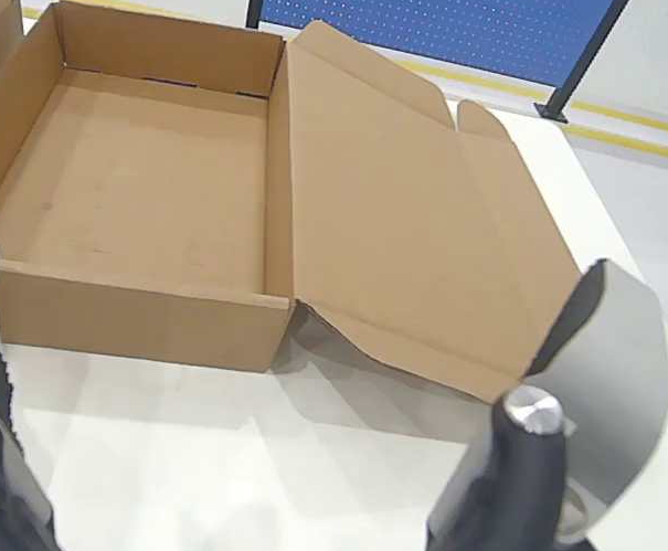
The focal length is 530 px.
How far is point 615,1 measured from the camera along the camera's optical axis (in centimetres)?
228.4

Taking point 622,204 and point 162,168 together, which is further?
point 622,204

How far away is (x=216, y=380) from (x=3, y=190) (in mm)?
216

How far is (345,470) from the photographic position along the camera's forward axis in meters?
0.294

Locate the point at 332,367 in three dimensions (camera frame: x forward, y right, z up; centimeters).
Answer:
(33.7, -0.1, -5.8)

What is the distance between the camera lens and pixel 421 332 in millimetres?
320

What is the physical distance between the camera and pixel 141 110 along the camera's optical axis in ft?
1.500

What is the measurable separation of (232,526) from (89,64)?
431 mm

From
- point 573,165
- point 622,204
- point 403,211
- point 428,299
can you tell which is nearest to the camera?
point 428,299

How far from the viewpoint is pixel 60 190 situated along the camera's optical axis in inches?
14.45

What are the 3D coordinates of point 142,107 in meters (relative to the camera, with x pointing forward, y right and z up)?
(0.460, -0.172, 0.154)

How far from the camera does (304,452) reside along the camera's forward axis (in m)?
0.295

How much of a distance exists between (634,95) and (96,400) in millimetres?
2931

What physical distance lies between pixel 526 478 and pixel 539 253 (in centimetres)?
41.0

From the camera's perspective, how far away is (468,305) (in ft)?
1.205

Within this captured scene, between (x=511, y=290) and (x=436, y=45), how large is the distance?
229.6 centimetres

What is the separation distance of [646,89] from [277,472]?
2.894m

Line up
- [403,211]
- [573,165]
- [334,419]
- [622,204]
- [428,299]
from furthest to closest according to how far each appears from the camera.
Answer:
[622,204], [573,165], [403,211], [428,299], [334,419]

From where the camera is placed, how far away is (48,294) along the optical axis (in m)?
0.253

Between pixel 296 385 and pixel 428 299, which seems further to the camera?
pixel 428 299

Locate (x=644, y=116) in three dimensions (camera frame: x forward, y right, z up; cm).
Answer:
(276.3, 150.9, 77.6)

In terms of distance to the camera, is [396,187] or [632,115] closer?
[396,187]

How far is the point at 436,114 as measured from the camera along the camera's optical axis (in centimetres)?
55.6
